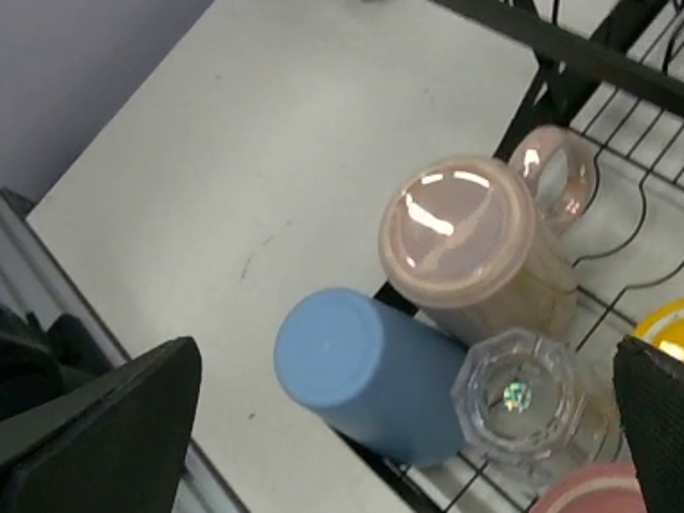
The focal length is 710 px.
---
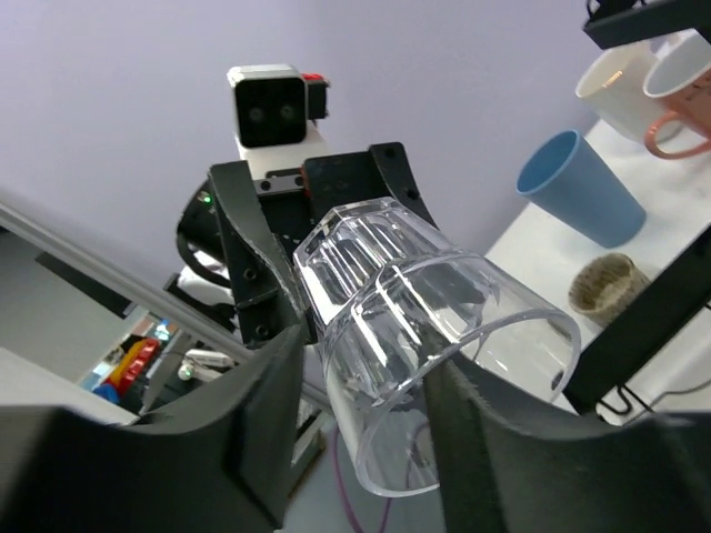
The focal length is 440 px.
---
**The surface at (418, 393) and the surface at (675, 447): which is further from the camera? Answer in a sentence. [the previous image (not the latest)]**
Depth comparison of the surface at (418, 393) and the surface at (675, 447): the farther is the surface at (418, 393).

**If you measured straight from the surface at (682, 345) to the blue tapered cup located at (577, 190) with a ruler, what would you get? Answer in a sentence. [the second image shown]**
The straight-line distance between the surface at (682, 345) and the blue tapered cup located at (577, 190) is 0.181 meters.

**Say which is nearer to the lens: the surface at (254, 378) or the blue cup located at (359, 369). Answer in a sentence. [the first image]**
When the surface at (254, 378) and the blue cup located at (359, 369) are compared by distance to the camera, the closer is the blue cup located at (359, 369).

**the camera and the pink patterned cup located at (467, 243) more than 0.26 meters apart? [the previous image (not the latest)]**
Yes.

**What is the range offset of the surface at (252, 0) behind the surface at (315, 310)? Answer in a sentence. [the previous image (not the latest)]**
The depth of the surface at (252, 0) exceeds that of the surface at (315, 310) by 0.353 meters.

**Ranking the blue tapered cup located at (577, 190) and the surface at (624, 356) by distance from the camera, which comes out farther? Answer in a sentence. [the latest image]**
Of the blue tapered cup located at (577, 190) and the surface at (624, 356), the more distant from the viewpoint is the blue tapered cup located at (577, 190).

